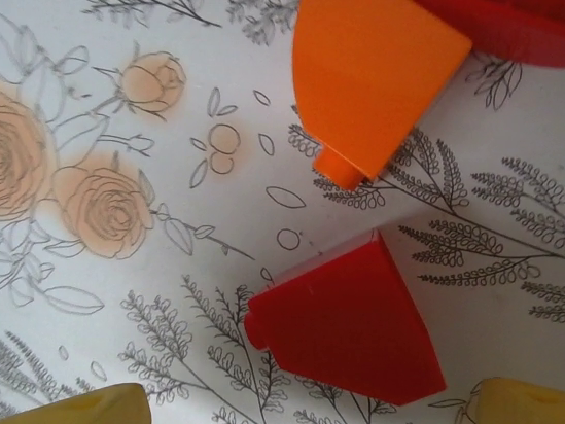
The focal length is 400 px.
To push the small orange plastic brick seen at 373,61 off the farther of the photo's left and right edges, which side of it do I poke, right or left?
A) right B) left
A
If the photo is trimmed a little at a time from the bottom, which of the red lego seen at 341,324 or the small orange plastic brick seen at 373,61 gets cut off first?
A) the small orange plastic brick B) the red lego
B
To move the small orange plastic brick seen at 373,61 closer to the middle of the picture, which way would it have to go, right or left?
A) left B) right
A
